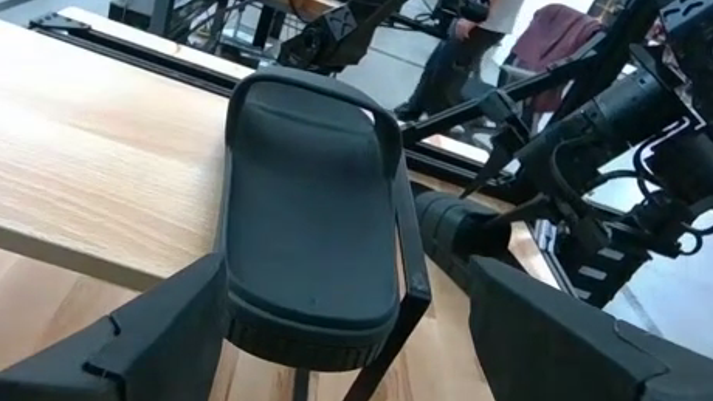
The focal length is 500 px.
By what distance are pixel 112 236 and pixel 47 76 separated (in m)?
0.155

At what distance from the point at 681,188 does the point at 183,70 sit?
0.627 meters

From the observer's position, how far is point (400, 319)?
20.9cm

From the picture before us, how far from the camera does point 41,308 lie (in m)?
0.334

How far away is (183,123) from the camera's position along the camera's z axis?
1.035 ft

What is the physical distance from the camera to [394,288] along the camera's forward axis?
7.85 inches

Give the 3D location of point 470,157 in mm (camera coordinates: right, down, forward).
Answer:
(185, -72, 845)

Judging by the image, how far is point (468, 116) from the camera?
28.21 inches

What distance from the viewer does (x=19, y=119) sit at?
25.2cm

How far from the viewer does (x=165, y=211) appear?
0.240 metres

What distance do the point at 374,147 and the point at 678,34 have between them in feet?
0.944

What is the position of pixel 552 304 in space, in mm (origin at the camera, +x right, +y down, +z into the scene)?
(31, 17, 83)

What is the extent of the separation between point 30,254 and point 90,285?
0.606ft

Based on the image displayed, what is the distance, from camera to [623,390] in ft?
0.211

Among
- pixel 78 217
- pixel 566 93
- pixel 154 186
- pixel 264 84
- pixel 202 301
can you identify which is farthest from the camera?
pixel 566 93

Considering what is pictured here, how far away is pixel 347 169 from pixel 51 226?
5.81 inches

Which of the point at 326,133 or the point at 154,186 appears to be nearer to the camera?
the point at 154,186

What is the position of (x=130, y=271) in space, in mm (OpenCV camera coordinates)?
(-95, 30, 204)

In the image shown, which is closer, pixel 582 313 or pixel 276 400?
pixel 582 313

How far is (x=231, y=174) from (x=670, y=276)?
3.551 m

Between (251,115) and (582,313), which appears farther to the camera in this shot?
(251,115)

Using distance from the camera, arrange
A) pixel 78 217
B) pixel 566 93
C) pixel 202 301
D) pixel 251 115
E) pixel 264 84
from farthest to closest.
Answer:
pixel 566 93 → pixel 264 84 → pixel 251 115 → pixel 78 217 → pixel 202 301

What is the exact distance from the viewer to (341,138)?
30.4cm
